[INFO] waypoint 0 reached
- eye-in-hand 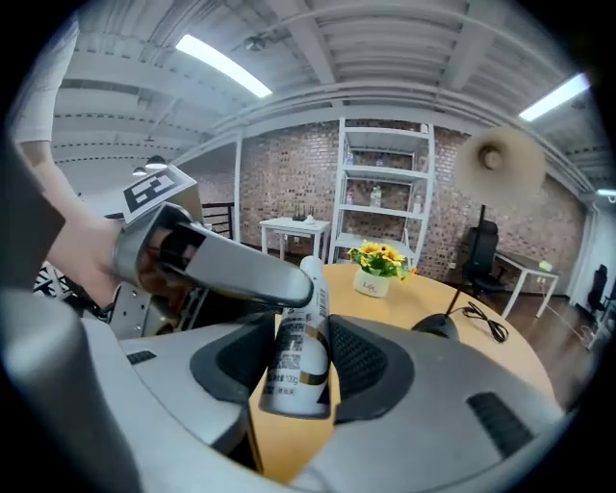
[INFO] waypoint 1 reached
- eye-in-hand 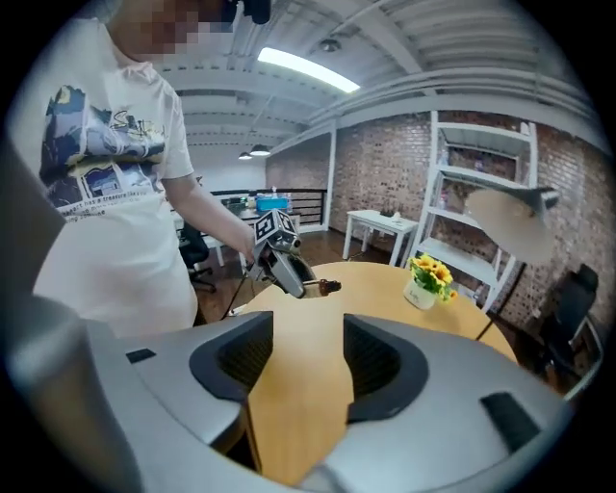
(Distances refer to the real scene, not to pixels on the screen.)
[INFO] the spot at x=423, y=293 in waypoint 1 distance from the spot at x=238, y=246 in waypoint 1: 0.61 metres
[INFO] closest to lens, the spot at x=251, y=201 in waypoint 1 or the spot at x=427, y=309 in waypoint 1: The spot at x=427, y=309 in waypoint 1
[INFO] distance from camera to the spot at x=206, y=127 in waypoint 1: 3.06 metres
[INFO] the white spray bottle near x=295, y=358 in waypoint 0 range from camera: 0.08 metres
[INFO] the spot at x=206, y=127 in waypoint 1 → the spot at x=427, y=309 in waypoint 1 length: 5.47 metres
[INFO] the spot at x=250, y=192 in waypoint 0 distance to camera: 2.79 metres
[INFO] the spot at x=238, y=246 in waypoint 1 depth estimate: 0.33 metres
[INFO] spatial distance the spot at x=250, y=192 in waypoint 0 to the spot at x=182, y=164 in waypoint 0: 3.40 metres
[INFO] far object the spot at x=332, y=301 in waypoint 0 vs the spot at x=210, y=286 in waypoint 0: The spot at x=332, y=301 in waypoint 0
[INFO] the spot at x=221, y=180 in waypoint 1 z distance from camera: 4.40 metres
